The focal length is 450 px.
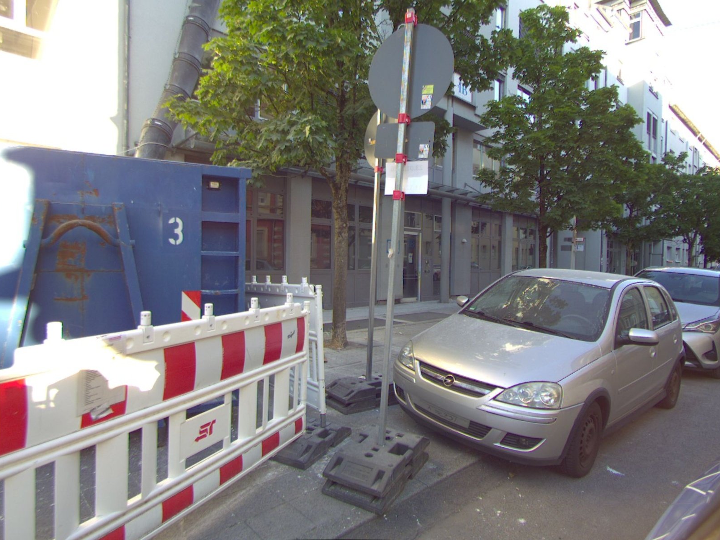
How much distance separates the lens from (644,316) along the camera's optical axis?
4383mm

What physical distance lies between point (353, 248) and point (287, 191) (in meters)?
2.69

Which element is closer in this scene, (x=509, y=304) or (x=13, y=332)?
(x=13, y=332)

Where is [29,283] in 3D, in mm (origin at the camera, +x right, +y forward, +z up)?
(-2113, 2771, -84)

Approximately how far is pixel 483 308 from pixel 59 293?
143 inches

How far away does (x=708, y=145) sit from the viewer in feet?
170

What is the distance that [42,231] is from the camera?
2.80 metres

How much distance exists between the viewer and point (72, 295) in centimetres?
305

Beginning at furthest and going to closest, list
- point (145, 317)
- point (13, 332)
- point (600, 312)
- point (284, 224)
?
point (284, 224) > point (600, 312) > point (145, 317) > point (13, 332)

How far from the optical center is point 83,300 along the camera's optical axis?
3097 millimetres

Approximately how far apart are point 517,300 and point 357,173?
754 cm

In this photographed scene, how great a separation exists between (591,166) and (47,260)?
12.0 m

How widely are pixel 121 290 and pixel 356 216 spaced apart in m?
10.1

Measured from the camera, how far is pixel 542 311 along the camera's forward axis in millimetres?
4154

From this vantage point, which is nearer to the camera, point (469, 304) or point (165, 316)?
point (165, 316)

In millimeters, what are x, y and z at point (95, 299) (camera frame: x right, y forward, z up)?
(-1893, 3124, -204)

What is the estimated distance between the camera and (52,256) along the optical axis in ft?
9.76

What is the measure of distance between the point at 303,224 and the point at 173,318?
819 centimetres

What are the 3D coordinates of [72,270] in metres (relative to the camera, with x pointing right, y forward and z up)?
(-2.02, 3.05, 0.00)

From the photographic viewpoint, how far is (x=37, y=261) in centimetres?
280

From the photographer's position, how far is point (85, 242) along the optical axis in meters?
3.06

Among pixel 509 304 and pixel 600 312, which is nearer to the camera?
pixel 600 312

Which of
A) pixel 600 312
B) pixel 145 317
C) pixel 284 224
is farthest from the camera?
pixel 284 224
